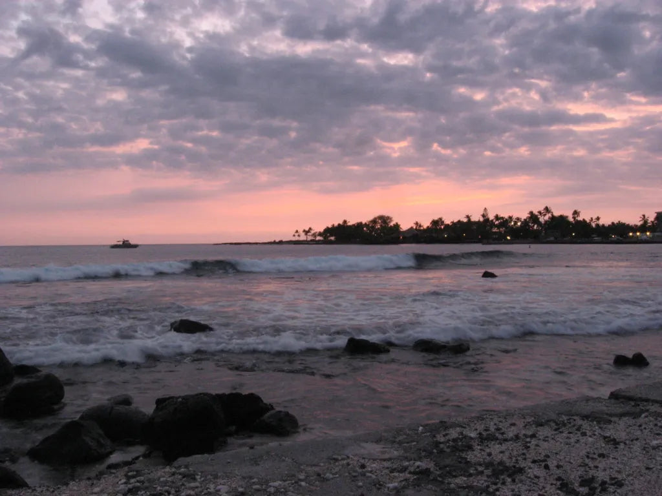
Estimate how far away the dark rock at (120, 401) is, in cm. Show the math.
Edges: (107, 400), (133, 400)
Physical size ≈ 32.8 cm
Size in the image = 133 − 107 = 26 px
Focal length ≈ 520 px
Distance = focal length × physical size / size in the image = 520 × 32.8 / 26 = 656.0 cm
